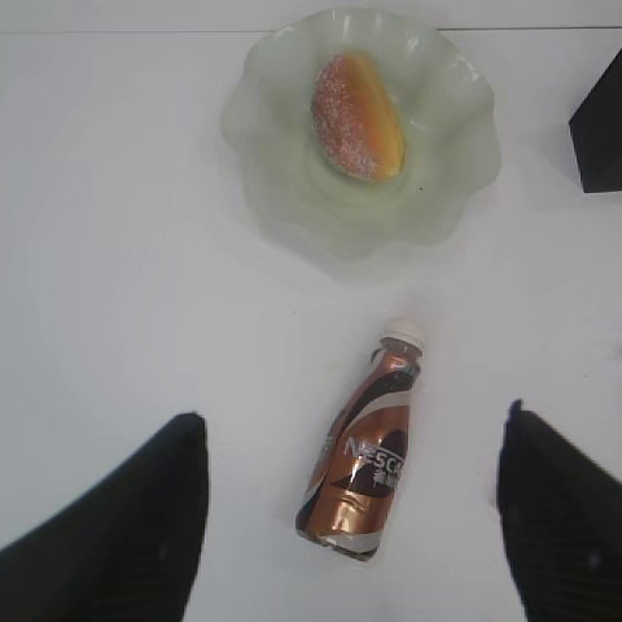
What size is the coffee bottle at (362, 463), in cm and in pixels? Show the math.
True size ≈ 15.3 cm
Edge pixels: (331, 547), (411, 335)
Size in pixels = sqrt((411 - 331)^2 + (547 - 335)^2) = 227 px
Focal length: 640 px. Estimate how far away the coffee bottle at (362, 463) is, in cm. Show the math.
Distance = focal length * true size / size in pixels = 640 * 15.3 / 227 = 43.1 cm
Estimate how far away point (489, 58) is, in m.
0.589
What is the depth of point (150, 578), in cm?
8.9
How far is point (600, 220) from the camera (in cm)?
54.6
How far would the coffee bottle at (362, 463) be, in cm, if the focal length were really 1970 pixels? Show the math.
Distance = focal length * true size / size in pixels = 1970 * 15.3 / 227 = 132.8 cm
